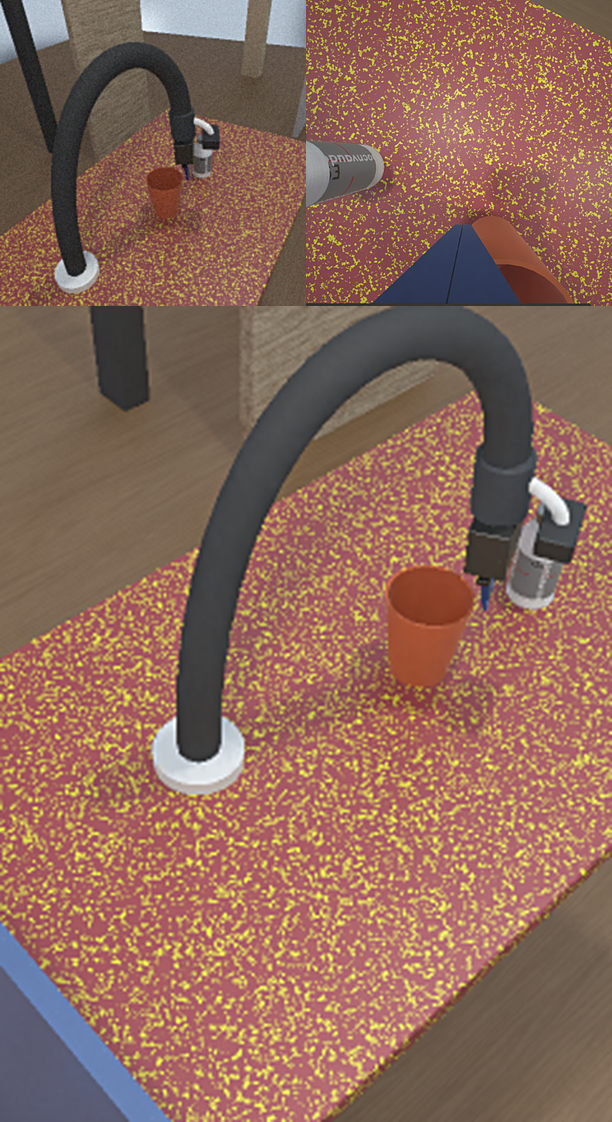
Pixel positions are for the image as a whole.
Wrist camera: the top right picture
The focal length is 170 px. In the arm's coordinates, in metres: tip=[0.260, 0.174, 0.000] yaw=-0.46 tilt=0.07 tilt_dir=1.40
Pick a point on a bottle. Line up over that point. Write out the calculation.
Bottle: pixel (322, 171)
Where the gripper would land: (470, 196)
Error right in the image ≈ -0.105 m
Error up in the image ≈ 0.038 m
Image right, in the arm's axes = (cos(yaw), sin(yaw)) = (cos(-0.46), sin(-0.46)) = (0.896, -0.444)
Image up, in the arm's axes = (-sin(yaw), cos(yaw)) = (0.444, 0.896)
Move = error right × image right + error up × image up = -0.105 × (0.896, -0.444) + 0.038 × (0.444, 0.896) = (-0.077, 0.081) m
Target = tip + move = (0.260, 0.174) + (-0.077, 0.081) = (0.183, 0.255) m
Length of the move = √((-0.077)² + 0.081²) = 0.112 m
Lined up already (within 0.02 m)? 0.112 ≥ 0.02, so no
